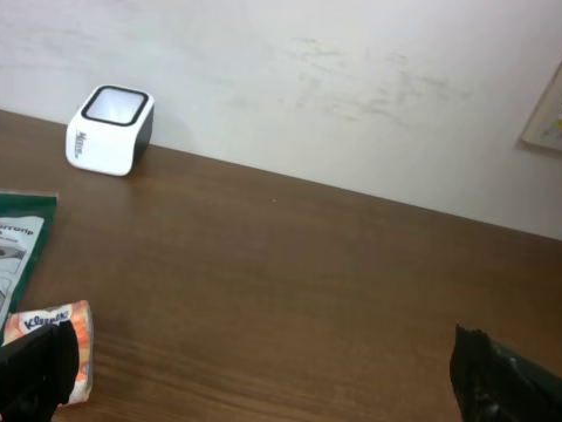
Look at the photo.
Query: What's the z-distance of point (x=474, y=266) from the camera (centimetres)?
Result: Somewhere near 51.7 centimetres.
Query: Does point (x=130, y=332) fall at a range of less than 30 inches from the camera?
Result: Yes
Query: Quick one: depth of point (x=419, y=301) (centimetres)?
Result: It's about 42.1 centimetres away.
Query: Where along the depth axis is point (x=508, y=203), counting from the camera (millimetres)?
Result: Somewhere near 638 millimetres.
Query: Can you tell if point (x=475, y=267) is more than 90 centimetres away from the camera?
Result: No
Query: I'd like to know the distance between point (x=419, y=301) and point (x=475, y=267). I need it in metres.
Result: Roughly 0.143 metres.
